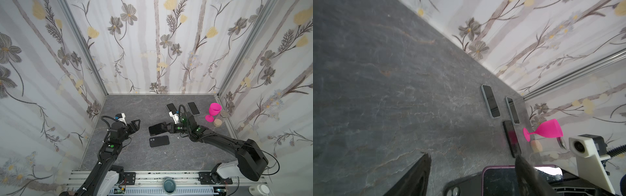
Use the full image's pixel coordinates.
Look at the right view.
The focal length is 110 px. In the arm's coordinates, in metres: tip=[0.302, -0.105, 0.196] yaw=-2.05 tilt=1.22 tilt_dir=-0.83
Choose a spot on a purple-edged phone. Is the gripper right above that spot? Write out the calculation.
Purple-edged phone: at (499, 180)
Spot straight below the gripper: (403, 171)
Error right in the image ≈ 0.113 m
Error up in the image ≈ -0.013 m
Image right, in the arm's axes = (cos(yaw), sin(yaw)) = (cos(-2.05), sin(-2.05)) = (-0.461, -0.887)
Image up, in the arm's axes = (-sin(yaw), cos(yaw)) = (0.887, -0.461)
Move = error right * image right + error up * image up = 0.113 * (-0.461, -0.887) + (-0.013) * (0.887, -0.461) = (-0.064, -0.094) m
New position = tip + move = (0.302, -0.105) + (-0.064, -0.094) = (0.238, -0.199) m
Distance to move = sqrt((-0.064)^2 + (-0.094)^2) = 0.114 m
Lined up (within 0.02 m)? 0.114 >= 0.02, so no
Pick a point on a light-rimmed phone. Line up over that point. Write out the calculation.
Light-rimmed phone: at (491, 103)
Spot straight below the gripper: (403, 171)
Error right in the image ≈ 0.274 m
Error up in the image ≈ 0.247 m
Image right, in the arm's axes = (cos(yaw), sin(yaw)) = (cos(-2.05), sin(-2.05)) = (-0.461, -0.887)
Image up, in the arm's axes = (-sin(yaw), cos(yaw)) = (0.887, -0.461)
Move = error right * image right + error up * image up = 0.274 * (-0.461, -0.887) + 0.247 * (0.887, -0.461) = (0.093, -0.357) m
New position = tip + move = (0.302, -0.105) + (0.093, -0.357) = (0.395, -0.462) m
Distance to move = sqrt(0.093^2 + (-0.357)^2) = 0.369 m
Lined up already (within 0.02 m)? 0.369 >= 0.02, so no
